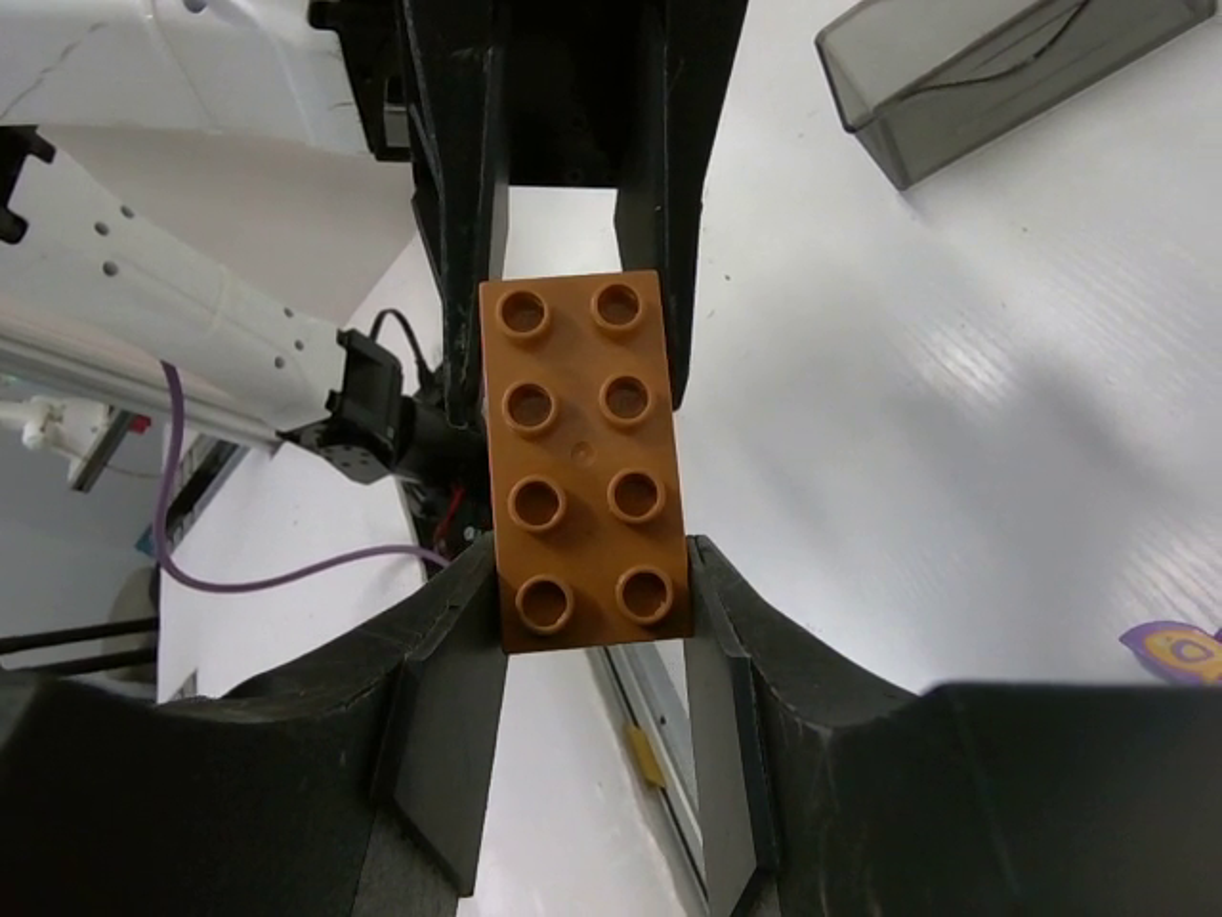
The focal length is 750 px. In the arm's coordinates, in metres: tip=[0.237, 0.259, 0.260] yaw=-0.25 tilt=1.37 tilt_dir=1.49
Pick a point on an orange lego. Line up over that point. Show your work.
Orange lego: pixel (587, 511)
Going straight down, the gripper lands at: (977, 684)
Gap right in the image ≈ 0.016 m, after correcting for the viewing angle (in raw pixels, the point is left of the landing spot)
Gap up in the image ≈ -0.002 m
Image right, in the arm's axes = (cos(yaw), sin(yaw)) = (cos(-0.25), sin(-0.25)) = (0.969, -0.247)
Image up, in the arm's axes = (-sin(yaw), cos(yaw)) = (0.247, 0.969)
Move = gap right × image right + gap up × image up = 0.016 × (0.969, -0.247) + (-0.002) × (0.247, 0.969) = (0.015, -0.006) m
New position = tip + move = (0.237, 0.259) + (0.015, -0.006) = (0.252, 0.253) m
Length of the move = √(0.015² + (-0.006)²) = 0.016 m
Lined up before the move (within 0.02 m)? 0.016 < 0.02, so yes
